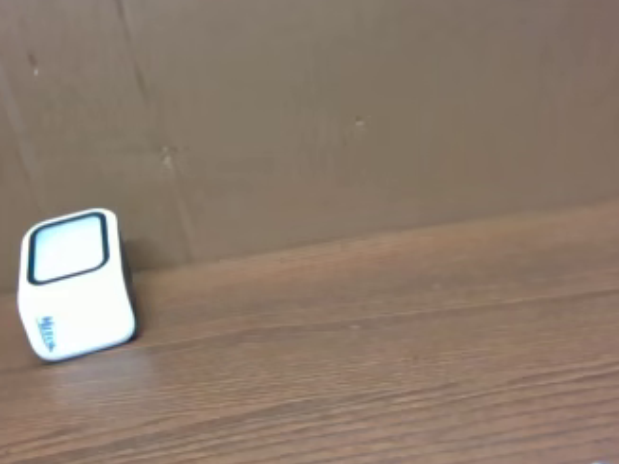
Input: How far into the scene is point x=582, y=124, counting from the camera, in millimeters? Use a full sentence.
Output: Looking through the camera, point x=582, y=124 is about 598 millimeters away.
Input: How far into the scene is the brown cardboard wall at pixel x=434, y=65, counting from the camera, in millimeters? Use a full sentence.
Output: Looking through the camera, the brown cardboard wall at pixel x=434, y=65 is about 581 millimeters away.
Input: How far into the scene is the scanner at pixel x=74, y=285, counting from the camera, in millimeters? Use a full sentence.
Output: Looking through the camera, the scanner at pixel x=74, y=285 is about 505 millimeters away.
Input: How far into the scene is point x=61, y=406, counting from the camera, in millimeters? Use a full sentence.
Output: Looking through the camera, point x=61, y=406 is about 451 millimeters away.
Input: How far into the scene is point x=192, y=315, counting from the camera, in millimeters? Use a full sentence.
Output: Looking through the camera, point x=192, y=315 is about 552 millimeters away.
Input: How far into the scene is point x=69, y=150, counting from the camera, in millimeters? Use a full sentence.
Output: Looking through the camera, point x=69, y=150 is about 622 millimeters away.
